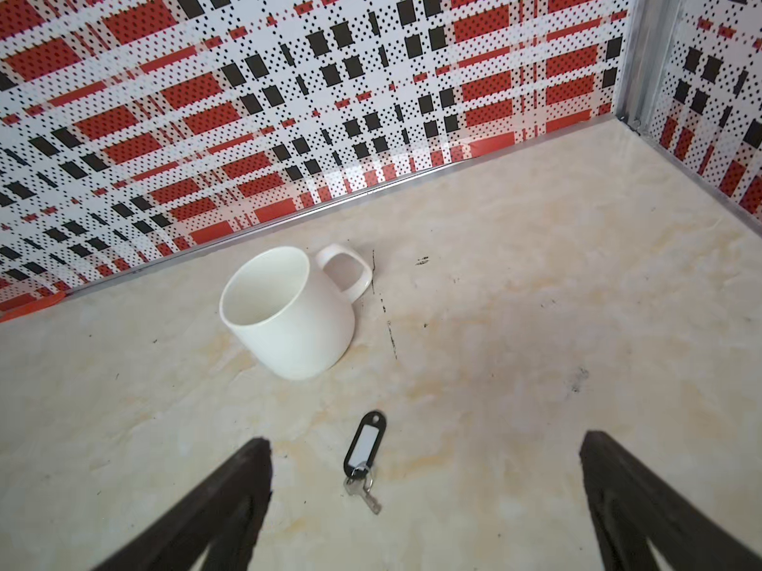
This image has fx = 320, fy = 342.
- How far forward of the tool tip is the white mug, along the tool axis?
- 148 mm
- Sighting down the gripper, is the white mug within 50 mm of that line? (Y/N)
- N
